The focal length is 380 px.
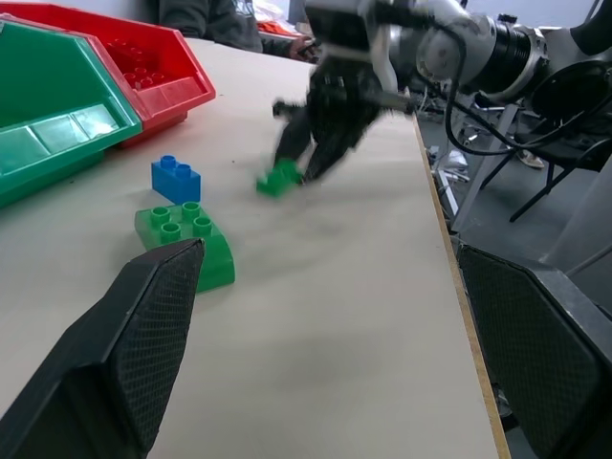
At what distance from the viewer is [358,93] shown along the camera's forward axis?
0.822 feet

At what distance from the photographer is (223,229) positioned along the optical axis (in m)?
0.228

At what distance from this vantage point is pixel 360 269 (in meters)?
0.216

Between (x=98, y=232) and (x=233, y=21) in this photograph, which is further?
(x=233, y=21)

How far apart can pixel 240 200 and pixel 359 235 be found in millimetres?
84

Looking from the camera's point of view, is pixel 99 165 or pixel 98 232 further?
pixel 99 165

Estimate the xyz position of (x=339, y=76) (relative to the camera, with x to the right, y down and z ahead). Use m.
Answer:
(0.025, -0.106, 0.258)

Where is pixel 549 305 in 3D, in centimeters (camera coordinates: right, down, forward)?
(4.3, 1.3, 6.6)

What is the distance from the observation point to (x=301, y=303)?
0.604 feet

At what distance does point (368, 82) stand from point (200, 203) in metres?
0.139

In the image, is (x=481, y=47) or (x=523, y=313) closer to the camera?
(x=523, y=313)

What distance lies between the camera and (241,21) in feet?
3.567

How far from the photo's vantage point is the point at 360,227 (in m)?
0.257

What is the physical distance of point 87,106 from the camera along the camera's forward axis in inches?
9.40

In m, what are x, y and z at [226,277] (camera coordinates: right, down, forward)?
(-0.038, 0.023, 0.184)

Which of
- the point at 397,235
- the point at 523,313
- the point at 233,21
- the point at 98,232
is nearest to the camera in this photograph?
the point at 523,313

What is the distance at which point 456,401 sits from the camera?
151mm

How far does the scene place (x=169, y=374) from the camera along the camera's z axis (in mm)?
76

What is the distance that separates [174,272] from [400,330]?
0.130 m

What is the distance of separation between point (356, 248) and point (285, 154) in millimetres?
82

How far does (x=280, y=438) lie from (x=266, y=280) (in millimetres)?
83

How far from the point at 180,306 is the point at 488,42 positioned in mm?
310

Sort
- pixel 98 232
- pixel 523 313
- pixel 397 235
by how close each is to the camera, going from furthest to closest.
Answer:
pixel 397 235, pixel 98 232, pixel 523 313
